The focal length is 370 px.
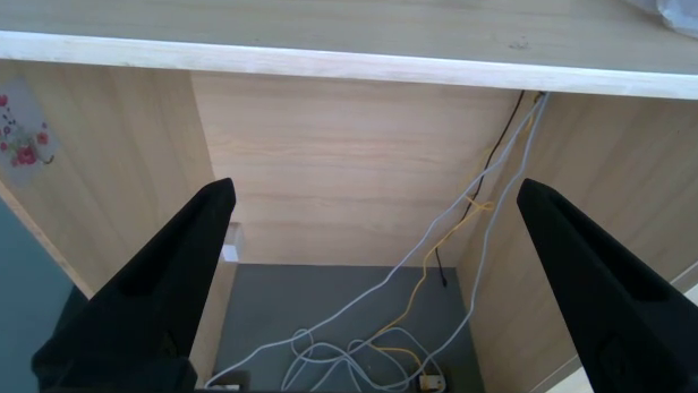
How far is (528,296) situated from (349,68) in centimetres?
79.3

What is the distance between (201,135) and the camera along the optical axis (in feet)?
2.77

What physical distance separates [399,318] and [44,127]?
3.250ft

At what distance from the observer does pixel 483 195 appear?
3.371 feet

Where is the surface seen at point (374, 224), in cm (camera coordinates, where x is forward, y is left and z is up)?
(111.8, -7.8, -8.6)

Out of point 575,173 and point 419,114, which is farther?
point 419,114

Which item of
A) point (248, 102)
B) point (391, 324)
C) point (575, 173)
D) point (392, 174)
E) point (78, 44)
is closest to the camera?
point (78, 44)

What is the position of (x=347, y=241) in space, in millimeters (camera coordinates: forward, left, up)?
(1167, 1, -142)

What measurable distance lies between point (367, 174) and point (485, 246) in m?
0.39

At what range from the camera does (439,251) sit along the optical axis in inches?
47.51

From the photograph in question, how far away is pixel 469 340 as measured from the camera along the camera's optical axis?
1124 mm

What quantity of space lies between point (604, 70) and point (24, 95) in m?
0.47

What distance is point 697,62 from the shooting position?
0.27m

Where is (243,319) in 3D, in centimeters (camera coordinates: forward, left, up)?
(112.6, 30.9, -36.7)

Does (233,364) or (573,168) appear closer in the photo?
(573,168)

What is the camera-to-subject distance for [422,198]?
104.8 cm

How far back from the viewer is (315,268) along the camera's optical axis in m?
1.25

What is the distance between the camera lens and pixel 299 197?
40.37 inches

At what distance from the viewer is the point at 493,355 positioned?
3.302ft

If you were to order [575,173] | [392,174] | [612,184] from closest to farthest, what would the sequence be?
[612,184] → [575,173] → [392,174]

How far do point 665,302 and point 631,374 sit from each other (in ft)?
0.06

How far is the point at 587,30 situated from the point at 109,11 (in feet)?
1.18
